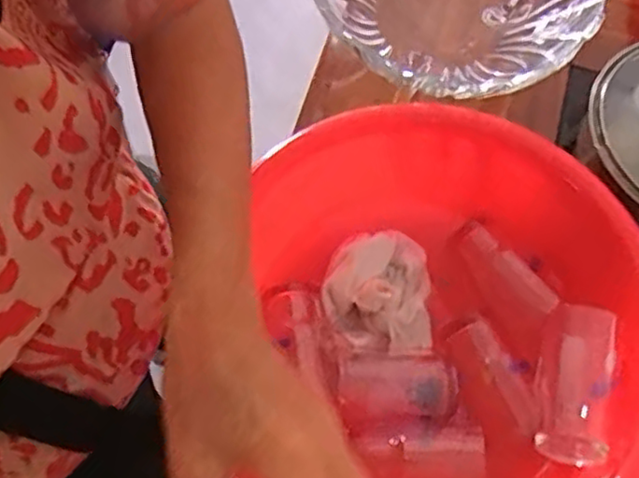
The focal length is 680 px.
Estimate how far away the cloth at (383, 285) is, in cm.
49.0
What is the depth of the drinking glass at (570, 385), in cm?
44.8
